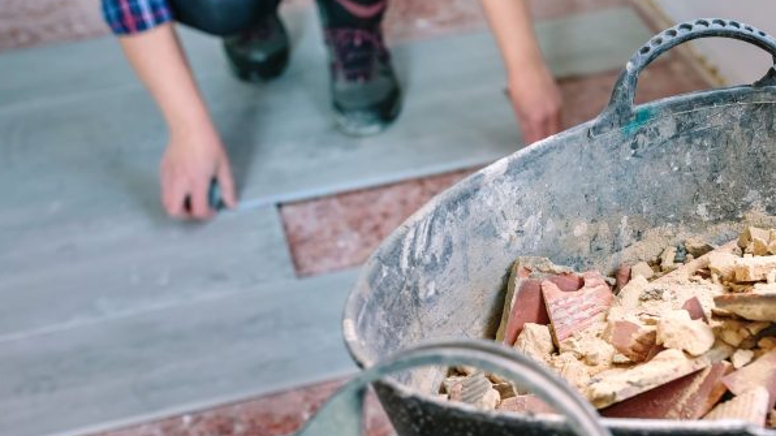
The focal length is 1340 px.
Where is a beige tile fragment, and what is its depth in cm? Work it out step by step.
Pixel: (641, 378)
Edge pixels: (587, 396), (703, 359)
Size in pixels = √((703 − 587)² + (396 − 359)²) = 122 px
Physical size ≈ 7.0 cm
Depth = focal length × physical size / size in pixels = 1340 × 7.0 / 122 = 76.9 cm
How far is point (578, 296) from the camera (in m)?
0.888
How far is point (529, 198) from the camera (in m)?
0.897
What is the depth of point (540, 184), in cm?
89.8
